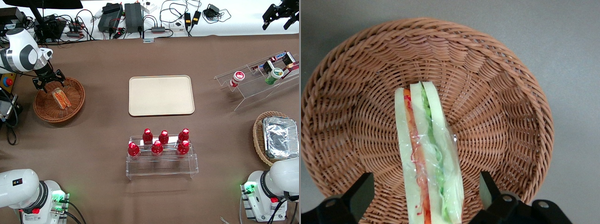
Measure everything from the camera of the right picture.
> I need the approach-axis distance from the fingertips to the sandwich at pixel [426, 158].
0.006 meters.
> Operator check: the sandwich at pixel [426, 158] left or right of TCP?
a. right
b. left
b.
